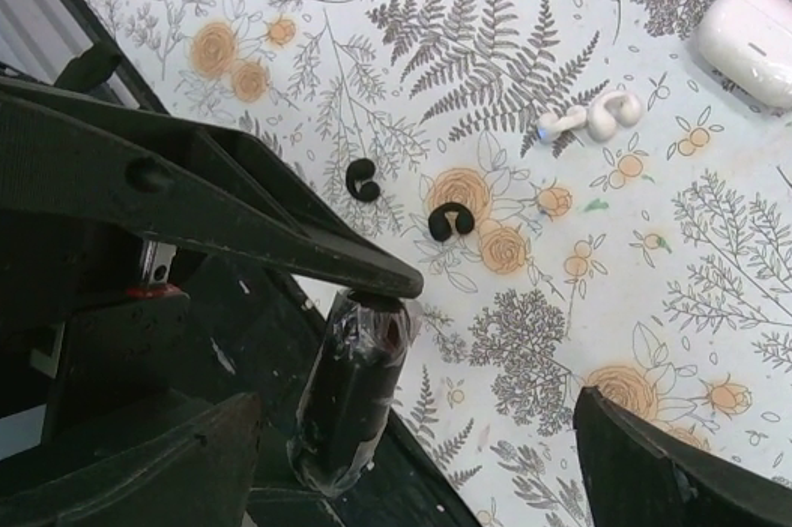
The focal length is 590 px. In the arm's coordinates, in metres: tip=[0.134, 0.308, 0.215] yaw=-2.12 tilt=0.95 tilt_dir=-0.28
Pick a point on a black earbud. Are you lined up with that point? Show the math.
Black earbud: pixel (441, 227)
Where the gripper would land, going straight down: (544, 374)
Gap right in the picture ≈ -0.058 m
Gap up in the picture ≈ 0.084 m
Picture right, in the arm's axes = (cos(yaw), sin(yaw)) = (cos(-2.12), sin(-2.12)) = (-0.522, -0.853)
Picture up, in the arm's axes = (-sin(yaw), cos(yaw)) = (0.853, -0.522)
Move = gap right · picture right + gap up · picture up = -0.058 · (-0.522, -0.853) + 0.084 · (0.853, -0.522) = (0.102, 0.006) m
Goal = tip + move = (0.134, 0.308) + (0.102, 0.006) = (0.236, 0.314) m
Distance to move = √(0.102² + 0.006²) = 0.102 m
Lined up (within 0.02 m)? 0.102 ≥ 0.02, so no
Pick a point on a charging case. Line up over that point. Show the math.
Charging case: pixel (758, 38)
Where the gripper would land, going straight down: (544, 374)
Gap right in the picture ≈ 0.106 m
Gap up in the picture ≈ 0.161 m
Picture right, in the arm's axes = (cos(yaw), sin(yaw)) = (cos(-2.12), sin(-2.12)) = (-0.522, -0.853)
Picture up, in the arm's axes = (-sin(yaw), cos(yaw)) = (0.853, -0.522)
Move = gap right · picture right + gap up · picture up = 0.106 · (-0.522, -0.853) + 0.161 · (0.853, -0.522) = (0.082, -0.174) m
Goal = tip + move = (0.134, 0.308) + (0.082, -0.174) = (0.216, 0.134) m
Distance to move = √(0.082² + (-0.174)²) = 0.192 m
Lined up already (within 0.02 m)? 0.192 ≥ 0.02, so no
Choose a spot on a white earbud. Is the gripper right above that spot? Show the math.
White earbud: pixel (618, 107)
Where the gripper would land, going straight down: (544, 374)
Gap right in the picture ≈ 0.042 m
Gap up in the picture ≈ 0.143 m
Picture right, in the arm's axes = (cos(yaw), sin(yaw)) = (cos(-2.12), sin(-2.12)) = (-0.522, -0.853)
Picture up, in the arm's axes = (-sin(yaw), cos(yaw)) = (0.853, -0.522)
Move = gap right · picture right + gap up · picture up = 0.042 · (-0.522, -0.853) + 0.143 · (0.853, -0.522) = (0.100, -0.110) m
Goal = tip + move = (0.134, 0.308) + (0.100, -0.110) = (0.234, 0.198) m
Distance to move = √(0.100² + (-0.110)²) = 0.149 m
Lined up (within 0.02 m)? 0.149 ≥ 0.02, so no
